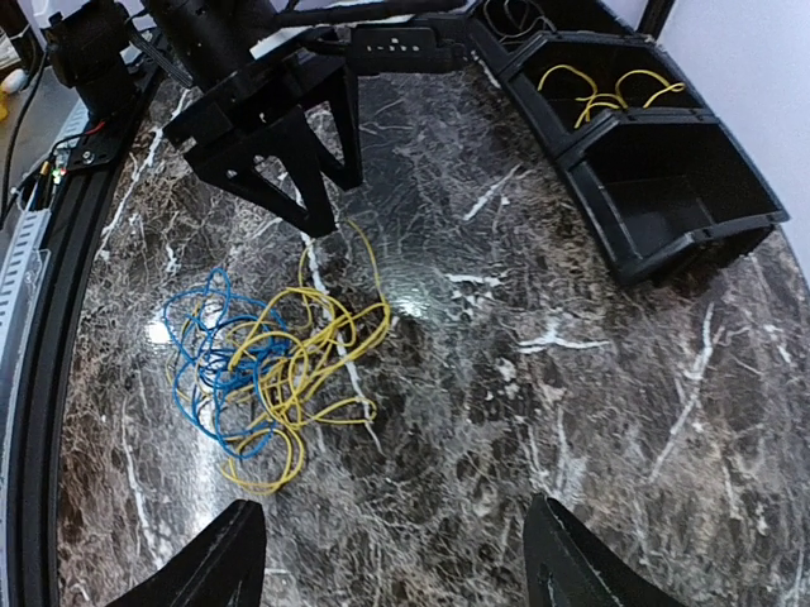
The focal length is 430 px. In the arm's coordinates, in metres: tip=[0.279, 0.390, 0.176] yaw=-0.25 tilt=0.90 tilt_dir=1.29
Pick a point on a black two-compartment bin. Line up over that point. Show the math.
Black two-compartment bin: pixel (673, 199)
Spot straight below the gripper: (385, 512)
Gap right in the image ≈ 0.276 m
Gap up in the image ≈ 0.253 m
Image right, in the arm's axes = (cos(yaw), sin(yaw)) = (cos(-0.25), sin(-0.25)) = (0.969, -0.247)
Image up, in the arm's axes = (-sin(yaw), cos(yaw)) = (0.247, 0.969)
Move = gap right × image right + gap up × image up = 0.276 × (0.969, -0.247) + 0.253 × (0.247, 0.969) = (0.330, 0.177) m
Goal = tip + move = (0.279, 0.390) + (0.330, 0.177) = (0.609, 0.567) m
Length of the move = √(0.330² + 0.177²) = 0.374 m
Lined up already (within 0.02 m)? 0.374 ≥ 0.02, so no
